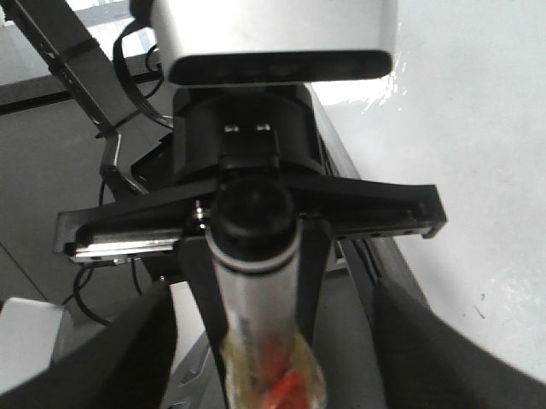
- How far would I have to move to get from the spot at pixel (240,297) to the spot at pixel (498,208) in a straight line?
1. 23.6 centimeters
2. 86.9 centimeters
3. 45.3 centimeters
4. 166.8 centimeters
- 1.
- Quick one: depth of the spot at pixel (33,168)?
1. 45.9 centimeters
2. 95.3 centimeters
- 2.
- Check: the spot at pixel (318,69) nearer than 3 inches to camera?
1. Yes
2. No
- 2.
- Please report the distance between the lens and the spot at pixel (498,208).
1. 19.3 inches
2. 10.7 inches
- 2.
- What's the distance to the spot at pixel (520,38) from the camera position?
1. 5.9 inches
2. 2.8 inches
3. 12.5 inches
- 3.
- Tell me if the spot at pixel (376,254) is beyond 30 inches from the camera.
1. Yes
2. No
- 2.
